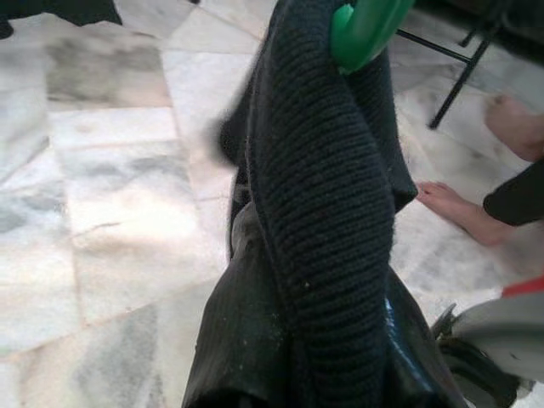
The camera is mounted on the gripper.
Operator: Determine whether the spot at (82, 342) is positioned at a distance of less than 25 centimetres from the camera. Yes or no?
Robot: No
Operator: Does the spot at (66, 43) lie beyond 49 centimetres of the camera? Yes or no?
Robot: Yes
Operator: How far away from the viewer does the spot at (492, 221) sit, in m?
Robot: About 0.806 metres
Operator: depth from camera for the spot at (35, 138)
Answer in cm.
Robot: About 80.5 centimetres
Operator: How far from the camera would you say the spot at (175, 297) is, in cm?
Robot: About 68.0 centimetres
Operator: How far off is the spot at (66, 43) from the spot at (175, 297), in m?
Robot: About 0.788 metres
